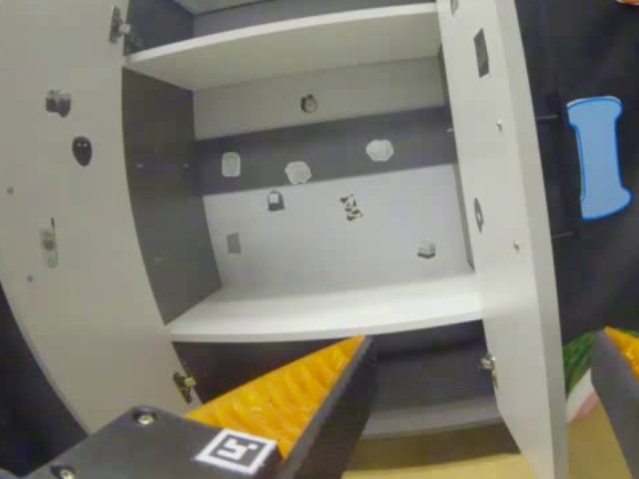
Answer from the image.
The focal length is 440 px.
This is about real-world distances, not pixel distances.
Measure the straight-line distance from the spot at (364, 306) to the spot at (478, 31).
51.8cm

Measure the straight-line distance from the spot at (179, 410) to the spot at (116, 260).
26.7cm

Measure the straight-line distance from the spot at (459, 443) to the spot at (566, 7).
113.6cm

